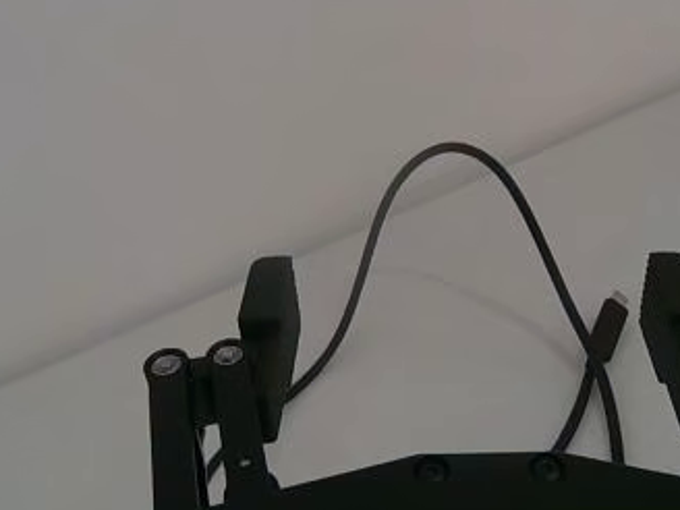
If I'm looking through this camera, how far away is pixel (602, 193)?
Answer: about 0.429 m
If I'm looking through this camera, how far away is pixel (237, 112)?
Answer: about 0.402 m
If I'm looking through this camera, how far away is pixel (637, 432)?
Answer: about 0.307 m
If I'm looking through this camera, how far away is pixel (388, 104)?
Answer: about 0.436 m
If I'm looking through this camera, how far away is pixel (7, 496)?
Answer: about 0.370 m
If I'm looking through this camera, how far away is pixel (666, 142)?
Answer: about 0.461 m
